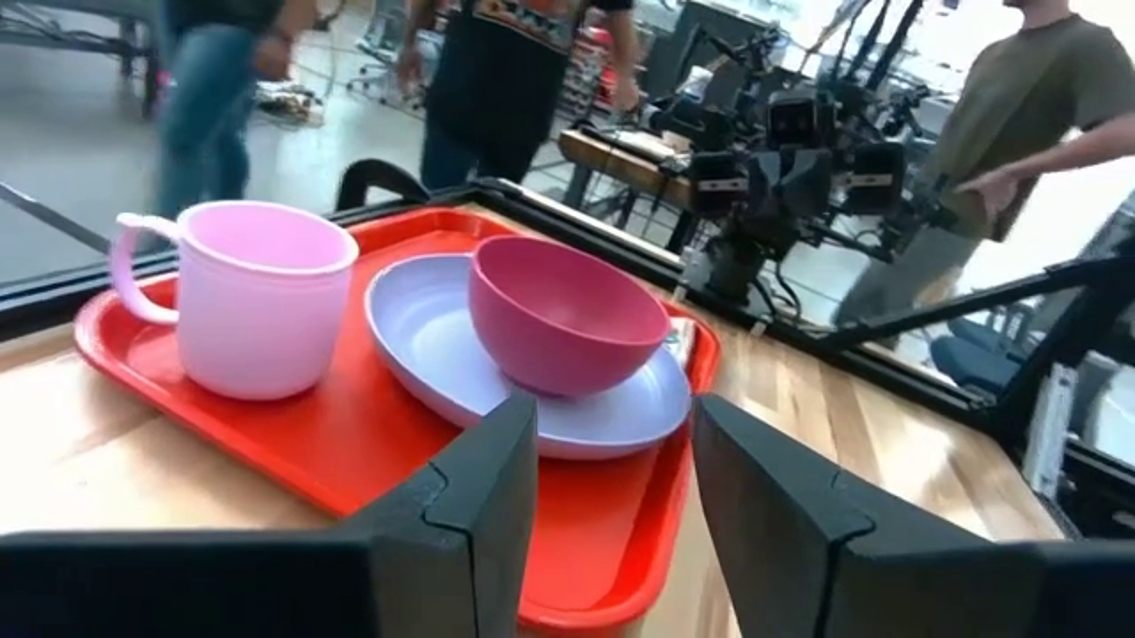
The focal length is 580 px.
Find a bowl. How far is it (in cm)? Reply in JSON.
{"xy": [550, 282], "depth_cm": 46.9}
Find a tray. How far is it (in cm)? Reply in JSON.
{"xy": [341, 440], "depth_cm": 31.9}
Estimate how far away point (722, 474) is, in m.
0.089
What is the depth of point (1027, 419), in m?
0.664
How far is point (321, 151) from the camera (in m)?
3.519
